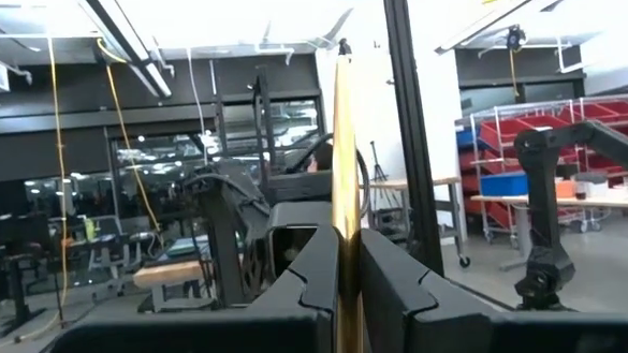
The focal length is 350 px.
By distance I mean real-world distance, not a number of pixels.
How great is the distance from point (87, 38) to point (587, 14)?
6089mm

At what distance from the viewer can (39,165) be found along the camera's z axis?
12.600 feet

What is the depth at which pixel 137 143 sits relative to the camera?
165.42 inches

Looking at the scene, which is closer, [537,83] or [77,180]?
[77,180]

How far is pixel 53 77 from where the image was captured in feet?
13.072

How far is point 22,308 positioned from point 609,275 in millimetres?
5439

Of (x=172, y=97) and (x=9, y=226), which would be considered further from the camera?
(x=172, y=97)

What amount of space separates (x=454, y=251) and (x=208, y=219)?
4.083m

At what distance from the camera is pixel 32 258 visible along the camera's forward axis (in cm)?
318.8

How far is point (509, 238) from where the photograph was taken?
4.268 m

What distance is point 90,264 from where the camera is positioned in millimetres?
3875

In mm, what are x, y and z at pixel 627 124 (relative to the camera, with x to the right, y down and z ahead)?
(4004, -657, 4383)

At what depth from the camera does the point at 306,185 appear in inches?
11.56

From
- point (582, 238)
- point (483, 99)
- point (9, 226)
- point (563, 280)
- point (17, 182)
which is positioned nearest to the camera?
point (563, 280)

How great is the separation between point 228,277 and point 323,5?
149.20 inches

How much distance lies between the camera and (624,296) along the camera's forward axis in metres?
2.528

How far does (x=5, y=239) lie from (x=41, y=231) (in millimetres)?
278

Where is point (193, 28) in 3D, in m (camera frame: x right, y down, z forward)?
(-1.317, -1.622, 3.827)

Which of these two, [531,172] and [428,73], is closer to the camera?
[531,172]

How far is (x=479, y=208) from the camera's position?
4.419 meters

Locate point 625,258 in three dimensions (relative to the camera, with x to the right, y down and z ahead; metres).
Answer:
(2.963, 0.777, 3.243)

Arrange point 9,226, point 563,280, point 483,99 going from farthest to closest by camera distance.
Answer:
point 483,99
point 9,226
point 563,280
